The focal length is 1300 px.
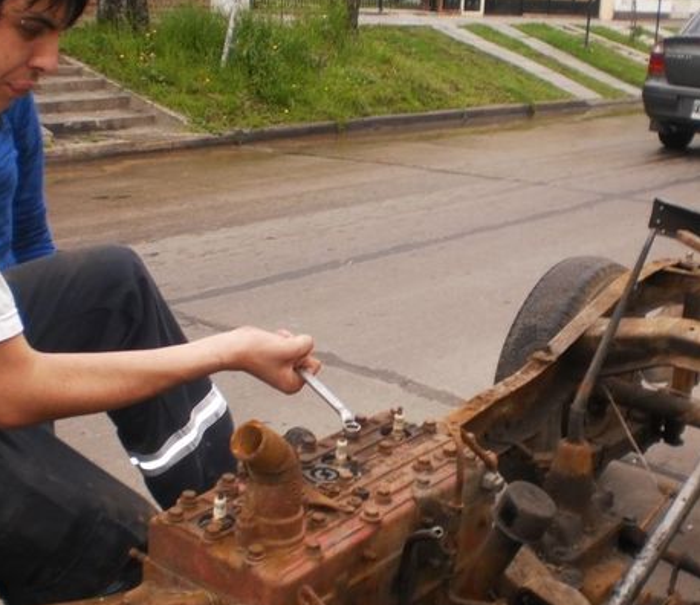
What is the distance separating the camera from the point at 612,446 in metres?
3.69

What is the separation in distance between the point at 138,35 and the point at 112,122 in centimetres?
222

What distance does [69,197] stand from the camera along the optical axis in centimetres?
993

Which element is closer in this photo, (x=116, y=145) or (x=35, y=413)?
(x=35, y=413)

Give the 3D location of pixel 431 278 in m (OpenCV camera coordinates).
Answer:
(0.47, -0.14, 7.44)

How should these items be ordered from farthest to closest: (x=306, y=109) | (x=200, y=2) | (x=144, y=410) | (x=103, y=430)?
(x=200, y=2) > (x=306, y=109) > (x=103, y=430) > (x=144, y=410)

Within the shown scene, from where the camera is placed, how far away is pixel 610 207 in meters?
10.1

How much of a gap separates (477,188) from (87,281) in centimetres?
816

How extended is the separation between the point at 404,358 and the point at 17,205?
2715 mm

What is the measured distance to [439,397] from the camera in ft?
17.8

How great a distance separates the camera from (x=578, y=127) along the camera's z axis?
16217mm

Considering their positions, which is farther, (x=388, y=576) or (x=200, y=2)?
(x=200, y=2)

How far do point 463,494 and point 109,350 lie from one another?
2.91 ft

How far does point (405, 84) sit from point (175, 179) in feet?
20.2

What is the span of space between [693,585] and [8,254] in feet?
7.37

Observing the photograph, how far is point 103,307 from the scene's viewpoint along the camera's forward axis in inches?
111

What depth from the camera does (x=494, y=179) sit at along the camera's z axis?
11324 millimetres

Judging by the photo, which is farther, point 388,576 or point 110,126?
point 110,126

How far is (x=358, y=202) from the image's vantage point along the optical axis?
390 inches

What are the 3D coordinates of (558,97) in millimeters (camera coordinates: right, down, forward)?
(2899, -2859, 18156)

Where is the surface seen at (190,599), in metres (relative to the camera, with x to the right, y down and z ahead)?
(-0.26, 0.48, 2.11)

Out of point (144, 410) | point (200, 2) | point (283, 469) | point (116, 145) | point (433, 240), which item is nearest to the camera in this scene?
point (283, 469)

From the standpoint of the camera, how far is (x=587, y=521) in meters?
2.93
